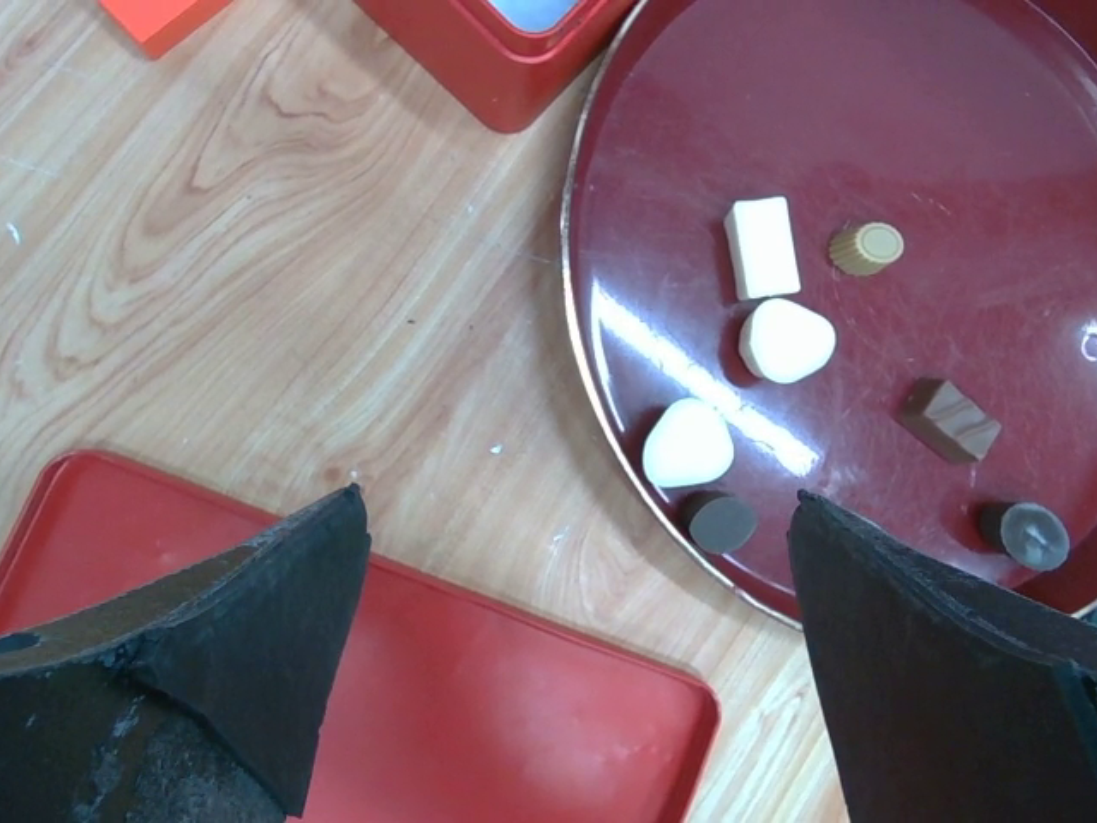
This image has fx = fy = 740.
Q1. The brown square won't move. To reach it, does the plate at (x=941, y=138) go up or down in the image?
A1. Down

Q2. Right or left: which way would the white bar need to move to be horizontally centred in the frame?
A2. Left

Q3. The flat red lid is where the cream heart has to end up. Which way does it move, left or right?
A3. Left

